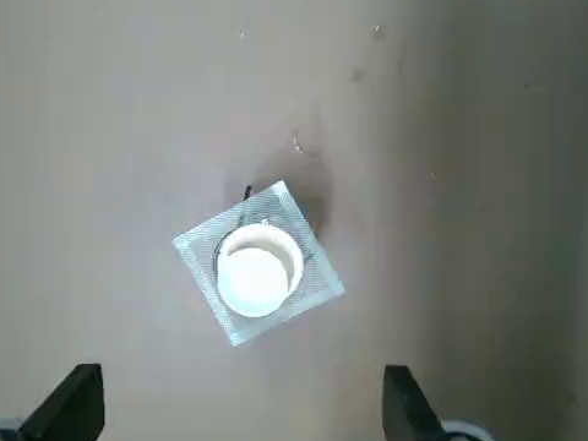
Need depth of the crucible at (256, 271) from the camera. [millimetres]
446 mm
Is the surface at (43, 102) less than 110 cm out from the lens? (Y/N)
Y
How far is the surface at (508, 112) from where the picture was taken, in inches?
22.2 in
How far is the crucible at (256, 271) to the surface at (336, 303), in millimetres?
197 mm
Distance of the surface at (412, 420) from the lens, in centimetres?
10.8 cm
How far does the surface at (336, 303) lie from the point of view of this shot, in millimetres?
612 mm
